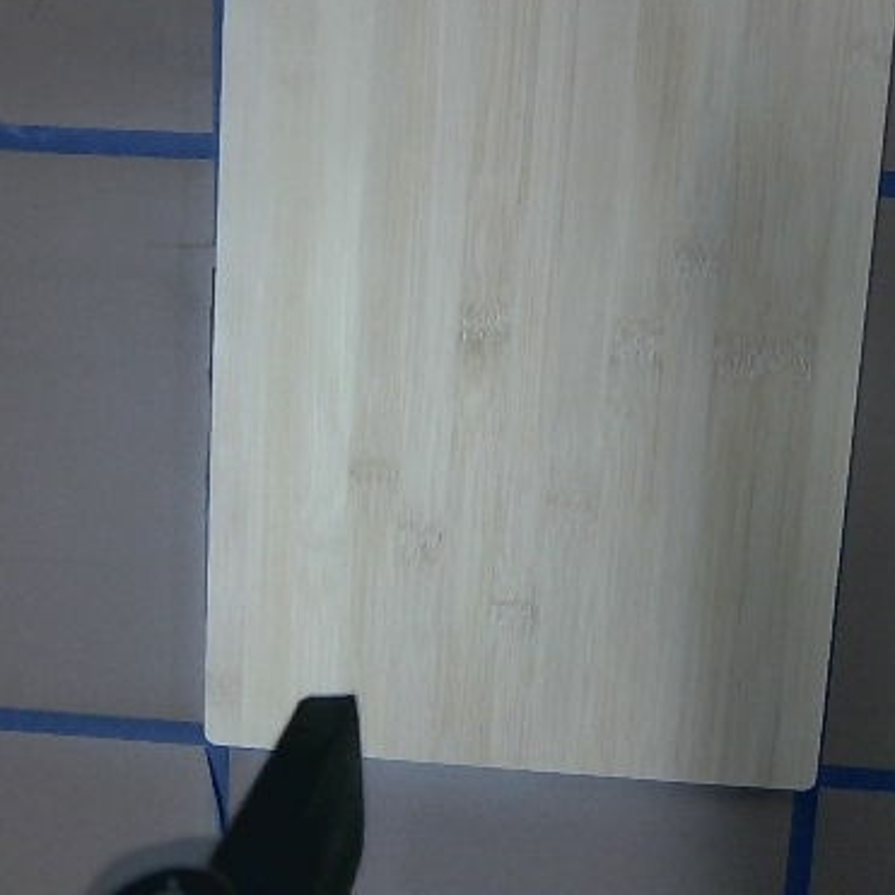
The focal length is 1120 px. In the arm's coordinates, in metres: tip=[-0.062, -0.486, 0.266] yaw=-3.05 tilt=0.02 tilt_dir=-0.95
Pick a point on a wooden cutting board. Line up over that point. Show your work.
Wooden cutting board: at (553, 153)
Where the gripper would land: (650, 406)
Gap right in the image ≈ -0.033 m
Gap up in the image ≈ 0.095 m
Image right, in the arm's axes = (cos(yaw), sin(yaw)) = (cos(-3.05), sin(-3.05)) = (-0.996, -0.091)
Image up, in the arm's axes = (-sin(yaw), cos(yaw)) = (0.091, -0.996)
Move = gap right × image right + gap up × image up = -0.033 × (-0.996, -0.091) + 0.095 × (0.091, -0.996) = (0.042, -0.092) m
New position = tip + move = (-0.062, -0.486) + (0.042, -0.092) = (-0.020, -0.578) m
Length of the move = √(0.042² + (-0.092)²) = 0.101 m
Already lined up (within 0.02 m)? 0.101 ≥ 0.02, so no
